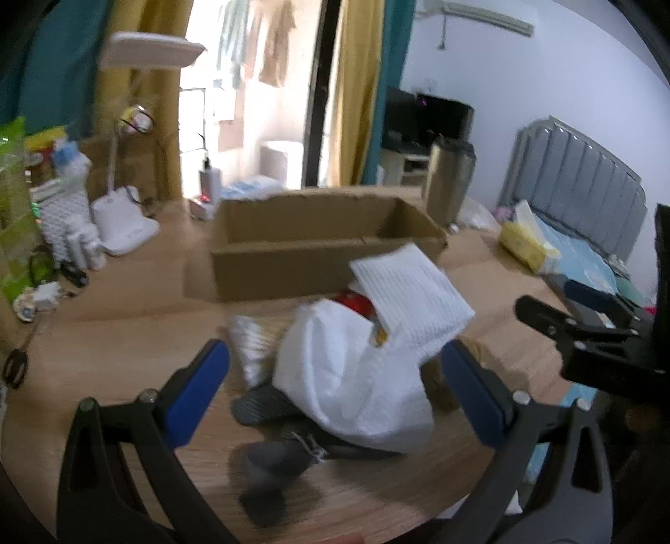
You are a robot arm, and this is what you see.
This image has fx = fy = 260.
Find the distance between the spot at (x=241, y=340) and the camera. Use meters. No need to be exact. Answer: 0.18
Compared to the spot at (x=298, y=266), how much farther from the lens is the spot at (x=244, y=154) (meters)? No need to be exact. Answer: 2.07
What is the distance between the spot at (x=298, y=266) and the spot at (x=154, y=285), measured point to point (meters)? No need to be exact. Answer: 0.18
